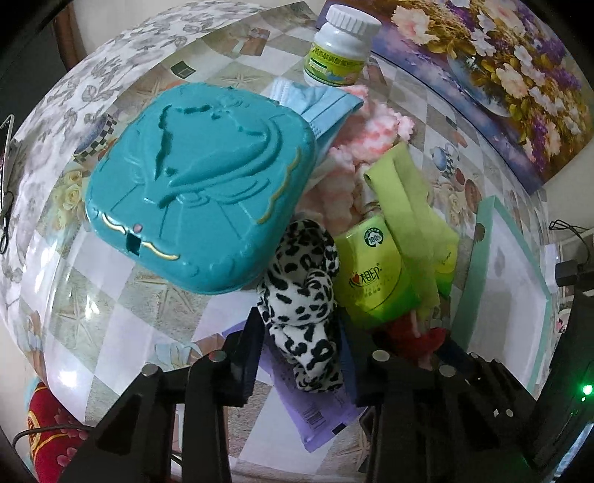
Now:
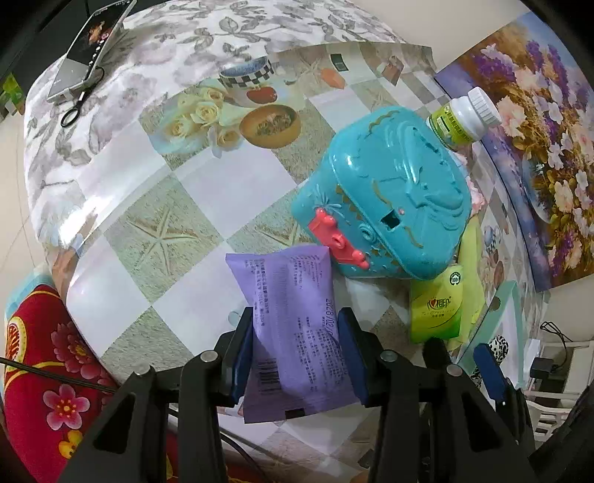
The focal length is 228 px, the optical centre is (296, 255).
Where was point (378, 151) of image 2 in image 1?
[112, 173]
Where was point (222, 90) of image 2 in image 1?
[78, 168]
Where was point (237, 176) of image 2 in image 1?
hidden
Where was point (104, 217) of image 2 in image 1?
[43, 316]
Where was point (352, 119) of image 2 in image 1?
hidden
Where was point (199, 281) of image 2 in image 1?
[113, 344]
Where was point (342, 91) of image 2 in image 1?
hidden
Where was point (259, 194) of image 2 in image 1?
hidden
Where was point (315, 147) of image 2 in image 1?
hidden
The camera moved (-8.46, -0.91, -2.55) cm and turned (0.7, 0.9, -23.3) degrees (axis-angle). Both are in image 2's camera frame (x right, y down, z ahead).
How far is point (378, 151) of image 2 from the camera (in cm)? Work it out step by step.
In image 1: (112, 173)
Lens distortion: too large to triangulate
Depth ≈ 8.3 cm
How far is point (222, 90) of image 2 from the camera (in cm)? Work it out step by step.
In image 1: (78, 168)
Lens distortion: too large to triangulate
Depth ≈ 14.1 cm
